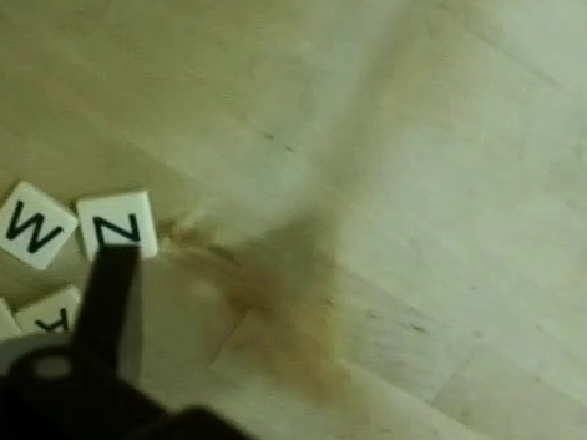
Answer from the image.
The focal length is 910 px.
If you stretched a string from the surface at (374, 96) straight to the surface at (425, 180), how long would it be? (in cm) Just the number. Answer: 3
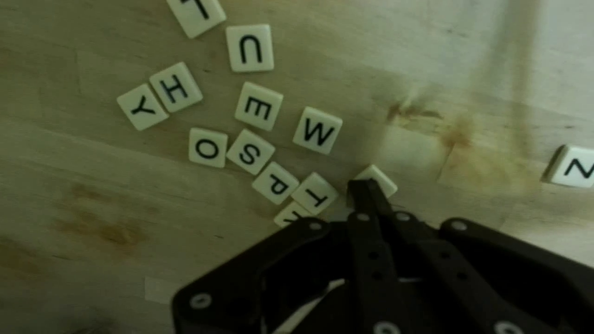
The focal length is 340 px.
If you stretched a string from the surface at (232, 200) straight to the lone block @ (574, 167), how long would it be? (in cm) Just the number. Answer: 17
